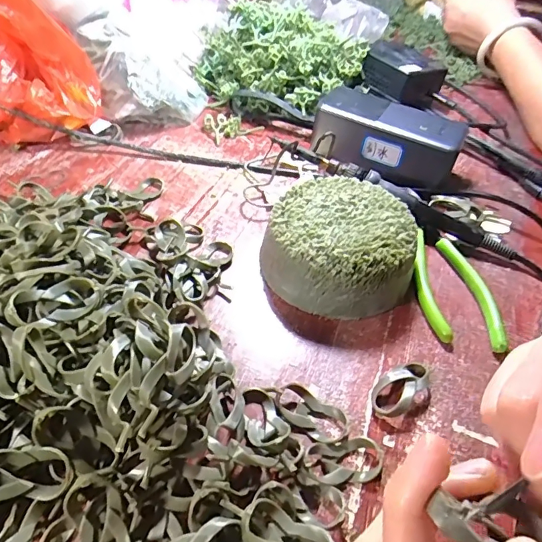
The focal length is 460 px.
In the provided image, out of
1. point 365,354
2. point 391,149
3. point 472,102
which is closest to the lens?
point 365,354

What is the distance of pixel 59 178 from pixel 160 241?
12.9 centimetres

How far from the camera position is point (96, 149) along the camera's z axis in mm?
426

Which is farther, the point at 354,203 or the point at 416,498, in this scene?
the point at 354,203

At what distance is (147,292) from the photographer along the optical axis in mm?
284

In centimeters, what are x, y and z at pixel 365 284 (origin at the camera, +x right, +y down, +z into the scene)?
(6.1, 0.9, 29.8)

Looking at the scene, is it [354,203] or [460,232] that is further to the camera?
[460,232]

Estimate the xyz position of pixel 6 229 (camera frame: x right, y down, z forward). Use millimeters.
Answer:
(-172, -27, 300)

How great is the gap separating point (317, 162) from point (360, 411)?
0.670 ft

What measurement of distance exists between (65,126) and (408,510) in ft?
1.37

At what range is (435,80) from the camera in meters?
0.49

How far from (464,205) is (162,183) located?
25.6cm

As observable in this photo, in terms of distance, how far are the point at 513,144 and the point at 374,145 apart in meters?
0.17

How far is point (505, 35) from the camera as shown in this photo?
0.50 metres

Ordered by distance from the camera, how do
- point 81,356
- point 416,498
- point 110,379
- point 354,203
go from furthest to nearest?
point 354,203 > point 81,356 > point 110,379 > point 416,498

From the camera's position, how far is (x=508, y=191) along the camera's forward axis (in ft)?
1.43

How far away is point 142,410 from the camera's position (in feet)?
0.67

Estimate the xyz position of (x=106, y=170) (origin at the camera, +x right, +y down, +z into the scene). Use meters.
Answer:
(-0.145, -0.088, 0.408)

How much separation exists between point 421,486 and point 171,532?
138 mm

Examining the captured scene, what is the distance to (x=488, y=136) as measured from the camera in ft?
1.54

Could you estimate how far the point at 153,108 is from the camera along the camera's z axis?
437 millimetres

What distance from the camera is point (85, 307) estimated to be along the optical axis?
0.25m

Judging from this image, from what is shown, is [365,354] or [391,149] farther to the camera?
[391,149]
